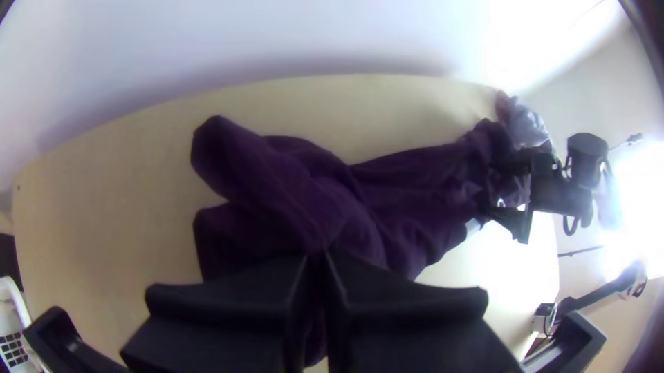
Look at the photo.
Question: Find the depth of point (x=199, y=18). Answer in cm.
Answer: ~22.5 cm

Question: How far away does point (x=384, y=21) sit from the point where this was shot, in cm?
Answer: ~34.9 cm

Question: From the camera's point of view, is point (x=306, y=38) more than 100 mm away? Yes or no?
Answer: yes

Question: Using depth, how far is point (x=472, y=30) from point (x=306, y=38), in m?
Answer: ~0.450 m

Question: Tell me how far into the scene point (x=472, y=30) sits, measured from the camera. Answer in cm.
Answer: ~40.9 cm

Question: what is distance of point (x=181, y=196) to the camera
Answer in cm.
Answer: ~21.6 cm

